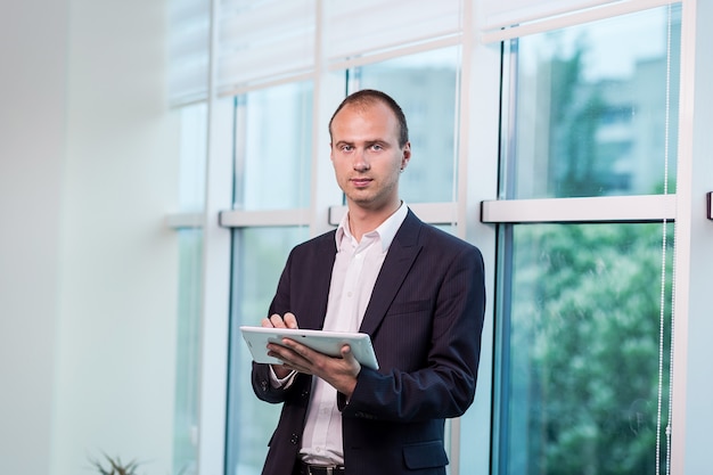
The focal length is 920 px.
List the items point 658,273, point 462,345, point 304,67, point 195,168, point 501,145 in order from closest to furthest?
1. point 462,345
2. point 658,273
3. point 501,145
4. point 304,67
5. point 195,168

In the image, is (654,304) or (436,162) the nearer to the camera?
(654,304)

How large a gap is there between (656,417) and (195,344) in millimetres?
2597

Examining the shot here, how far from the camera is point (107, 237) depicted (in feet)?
15.8

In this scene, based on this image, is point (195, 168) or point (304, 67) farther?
point (195, 168)

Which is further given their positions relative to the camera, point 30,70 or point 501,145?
point 30,70

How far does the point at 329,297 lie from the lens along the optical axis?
236cm

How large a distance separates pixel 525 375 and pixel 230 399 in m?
2.03

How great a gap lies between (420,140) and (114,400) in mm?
2457

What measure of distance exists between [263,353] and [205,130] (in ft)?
8.88

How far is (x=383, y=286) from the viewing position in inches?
87.7

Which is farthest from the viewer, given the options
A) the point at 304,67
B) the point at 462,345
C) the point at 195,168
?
the point at 195,168

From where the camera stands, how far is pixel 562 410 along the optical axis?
2924 millimetres

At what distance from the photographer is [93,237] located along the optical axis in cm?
477

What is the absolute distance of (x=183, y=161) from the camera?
4.94 m

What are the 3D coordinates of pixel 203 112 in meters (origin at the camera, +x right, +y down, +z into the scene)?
(-0.80, -0.66, 4.81)

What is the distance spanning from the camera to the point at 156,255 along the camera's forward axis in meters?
4.98

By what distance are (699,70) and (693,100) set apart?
91 millimetres

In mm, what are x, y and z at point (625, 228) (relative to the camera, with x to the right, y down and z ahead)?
(800, -27, 2719)

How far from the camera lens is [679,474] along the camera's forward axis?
2258 mm

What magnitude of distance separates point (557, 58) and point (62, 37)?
276 centimetres

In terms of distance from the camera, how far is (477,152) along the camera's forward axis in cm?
301

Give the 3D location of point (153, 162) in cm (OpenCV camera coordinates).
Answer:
(-110, -41, 497)
